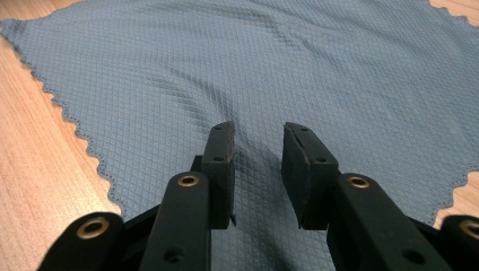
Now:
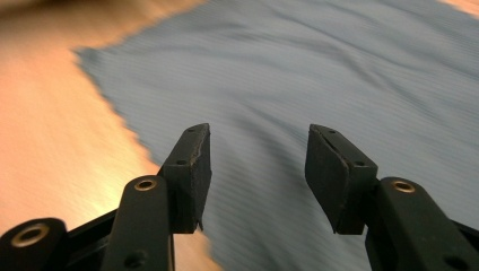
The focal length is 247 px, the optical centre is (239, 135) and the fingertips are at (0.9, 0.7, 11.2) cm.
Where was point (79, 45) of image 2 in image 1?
[7, 18]
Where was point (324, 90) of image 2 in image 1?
[248, 53]
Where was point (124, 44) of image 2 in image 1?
[51, 16]
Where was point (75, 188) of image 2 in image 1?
out of view
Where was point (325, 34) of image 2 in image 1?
[247, 0]
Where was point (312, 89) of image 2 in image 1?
[236, 53]
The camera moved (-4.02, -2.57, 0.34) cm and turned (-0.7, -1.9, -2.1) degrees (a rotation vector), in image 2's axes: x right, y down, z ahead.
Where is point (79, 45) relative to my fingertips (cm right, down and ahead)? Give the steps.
In image 1: (7, 18)
Lens distortion: small
Corrected for the turn = (7, 18) rotated by (0.7, 1.9, 2.1) degrees = (25, 10)
Parallax in x = 25 - 79 = -54 px
Pixels from centre = 25 - 239 = -214 px
Depth = (focal length · move right - pixels from centre · move ahead) / parallax = (247 · (-4.02) - (-214) · 0.34) / (-54) = (-992.94 - (-72.76)) / (-54) = -920.18 / (-54) = 17.0 cm
Right of the camera = (x - centre x) · depth / focal length = (79 - 239) · 17.0 / 247 = -11.0 cm
Down from the camera = (y - centre y) · depth / focal length = (45 - 135) · 17.0 / 247 = -6.2 cm
From the fingertips = (right, down, depth) - fingertips = (-11.0, -6.2, 17.0) - (0.9, 0.7, 11.2) = (-11.9, -6.9, 5.8) cm
Between the fingers? no
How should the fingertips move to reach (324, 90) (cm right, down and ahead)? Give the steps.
In image 1: (248, 53)
Lens distortion: small
Corrected for the turn = (248, 53) rotated by (0.7, 1.9, 2.1) degrees = (259, 50)
Parallax in x = 259 - 324 = -65 px
Pixels from centre = 259 - 239 = 20 px
Depth = (focal length · move right - pixels from centre · move ahead) / parallax = (247 · (-4.02) - 20 · 0.34) / (-65) = (-992.94 - 6.8) / (-65) = -999.74 / (-65) = 15.4 cm
Right of the camera = (x - centre x) · depth / focal length = (324 - 239) · 15.4 / 247 = 5.3 cm
Down from the camera = (y - centre y) · depth / focal length = (90 - 135) · 15.4 / 247 = -2.8 cm
From the fingertips = (right, down, depth) - fingertips = (5.3, -2.8, 15.4) - (0.9, 0.7, 11.2) = (4.4, -3.5, 4.2) cm
Between the fingers? no
